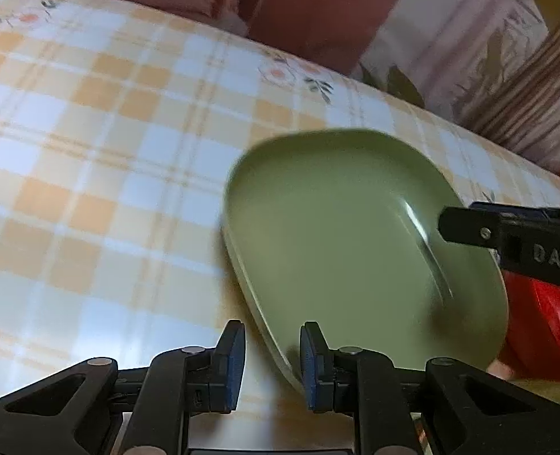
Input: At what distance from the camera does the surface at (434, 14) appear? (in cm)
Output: 33.9 cm
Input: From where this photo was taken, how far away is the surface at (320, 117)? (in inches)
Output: 10.9 in
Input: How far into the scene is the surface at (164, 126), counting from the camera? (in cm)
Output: 22.6 cm
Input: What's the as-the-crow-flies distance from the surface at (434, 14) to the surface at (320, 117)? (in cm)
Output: 17.9 cm
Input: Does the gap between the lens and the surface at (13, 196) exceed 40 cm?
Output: No
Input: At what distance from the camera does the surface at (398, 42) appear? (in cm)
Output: 37.1 cm
